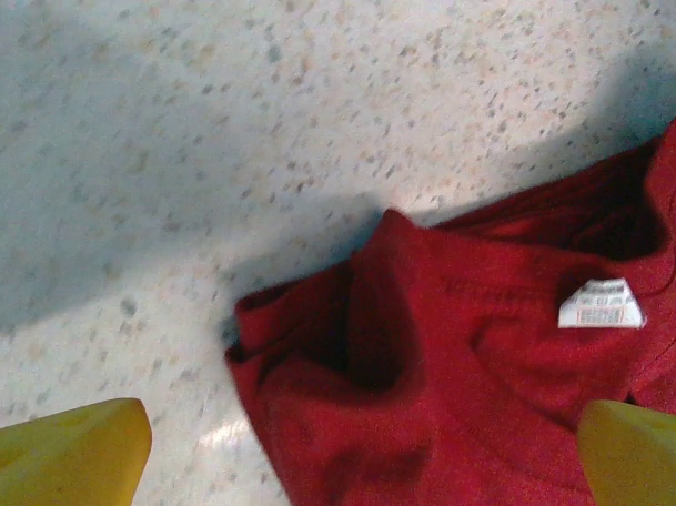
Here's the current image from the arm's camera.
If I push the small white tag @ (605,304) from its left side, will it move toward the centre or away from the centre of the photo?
away from the centre

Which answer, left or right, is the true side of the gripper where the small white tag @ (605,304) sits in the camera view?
right

